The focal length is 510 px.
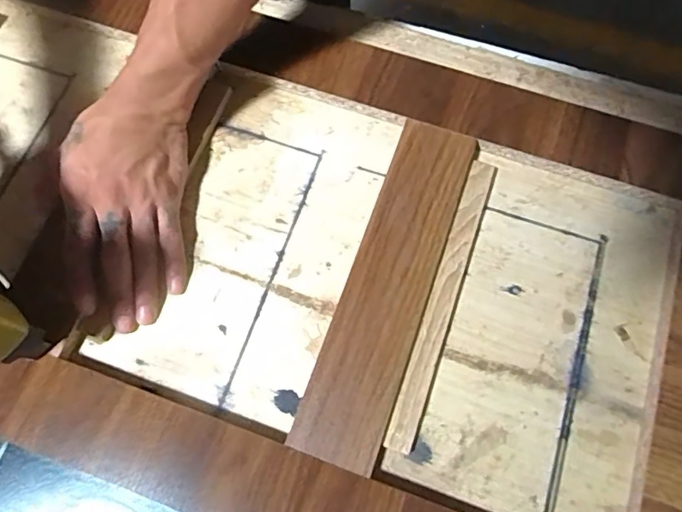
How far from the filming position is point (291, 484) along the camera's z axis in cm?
33.5

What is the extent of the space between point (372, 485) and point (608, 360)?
0.195 meters

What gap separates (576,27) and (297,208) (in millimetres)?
1426

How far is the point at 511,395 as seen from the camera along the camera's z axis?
0.366 m

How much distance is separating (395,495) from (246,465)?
10.0 centimetres

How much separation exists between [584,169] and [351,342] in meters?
0.232

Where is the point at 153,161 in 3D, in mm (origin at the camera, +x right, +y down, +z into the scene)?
(-139, -70, 380)

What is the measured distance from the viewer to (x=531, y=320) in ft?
1.264

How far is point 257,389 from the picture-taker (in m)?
0.369

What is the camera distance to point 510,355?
0.375m

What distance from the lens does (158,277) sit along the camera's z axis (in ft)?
1.255

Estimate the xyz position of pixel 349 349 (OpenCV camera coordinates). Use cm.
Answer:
(0.6, 6.6, 36.2)

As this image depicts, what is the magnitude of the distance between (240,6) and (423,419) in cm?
31.0

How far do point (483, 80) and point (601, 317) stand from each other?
21.5cm

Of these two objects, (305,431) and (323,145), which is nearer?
(305,431)

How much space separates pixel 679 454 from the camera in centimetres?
34.0

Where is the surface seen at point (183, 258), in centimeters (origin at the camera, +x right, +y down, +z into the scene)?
(-12.1, 0.2, 39.3)

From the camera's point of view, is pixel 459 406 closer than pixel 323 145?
Yes

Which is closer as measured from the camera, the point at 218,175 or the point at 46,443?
the point at 46,443

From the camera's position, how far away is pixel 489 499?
13.57 inches

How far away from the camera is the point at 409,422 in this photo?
0.354m
